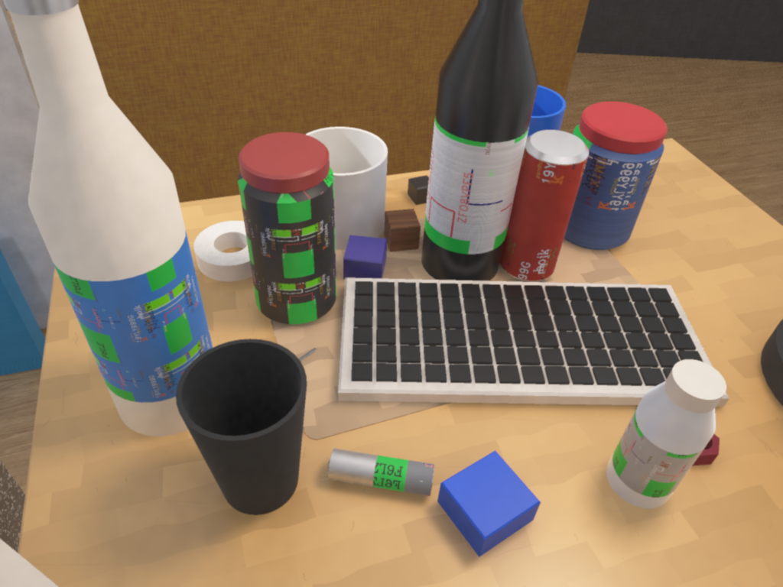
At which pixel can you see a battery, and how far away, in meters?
(381, 471), 0.407 meters

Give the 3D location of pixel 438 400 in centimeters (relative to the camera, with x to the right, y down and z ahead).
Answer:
(3.6, 8.2, 47.0)

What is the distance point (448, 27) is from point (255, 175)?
1.935ft

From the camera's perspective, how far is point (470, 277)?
0.565 m

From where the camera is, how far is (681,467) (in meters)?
0.382

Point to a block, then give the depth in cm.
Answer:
[487,502], 38.7 cm

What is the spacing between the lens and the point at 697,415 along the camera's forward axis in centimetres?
35.8

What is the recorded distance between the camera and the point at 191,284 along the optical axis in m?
0.388

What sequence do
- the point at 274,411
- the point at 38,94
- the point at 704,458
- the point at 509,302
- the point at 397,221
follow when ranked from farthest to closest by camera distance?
the point at 397,221 → the point at 509,302 → the point at 704,458 → the point at 274,411 → the point at 38,94

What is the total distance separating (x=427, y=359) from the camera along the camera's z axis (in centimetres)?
48.3

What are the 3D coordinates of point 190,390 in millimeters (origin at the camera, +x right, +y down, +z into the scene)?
(-118, 57, 360)

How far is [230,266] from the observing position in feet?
1.811

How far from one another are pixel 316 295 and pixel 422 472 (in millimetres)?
175

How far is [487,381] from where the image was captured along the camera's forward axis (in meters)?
0.470

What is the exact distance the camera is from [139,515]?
398mm

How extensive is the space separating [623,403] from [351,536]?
233 mm

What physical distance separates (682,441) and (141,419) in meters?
0.354

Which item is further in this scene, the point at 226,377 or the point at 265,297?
the point at 265,297

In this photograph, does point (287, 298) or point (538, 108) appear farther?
point (538, 108)
